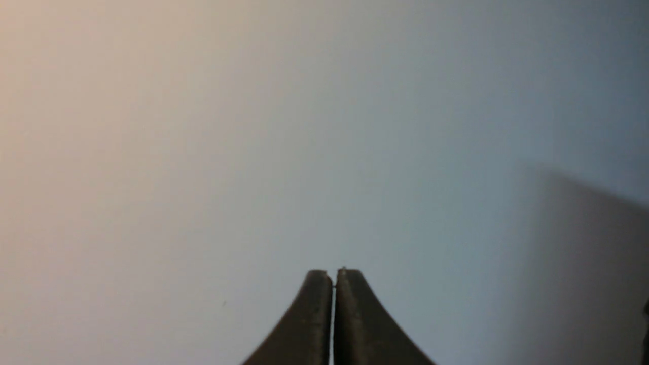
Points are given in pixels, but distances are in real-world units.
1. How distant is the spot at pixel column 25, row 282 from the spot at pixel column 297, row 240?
Roughly 32.1 cm in a straight line.
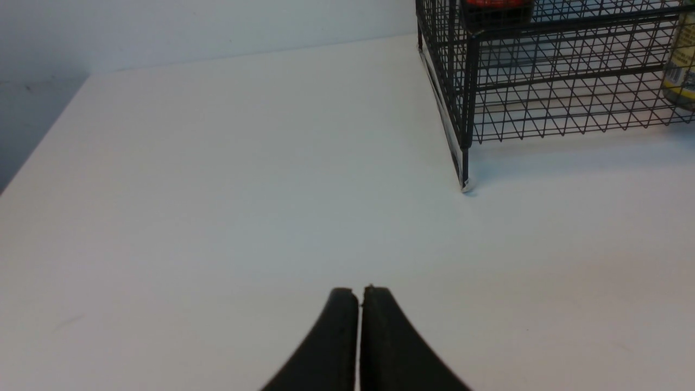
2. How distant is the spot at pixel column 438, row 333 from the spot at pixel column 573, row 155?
Roughly 19.1 cm in a straight line.
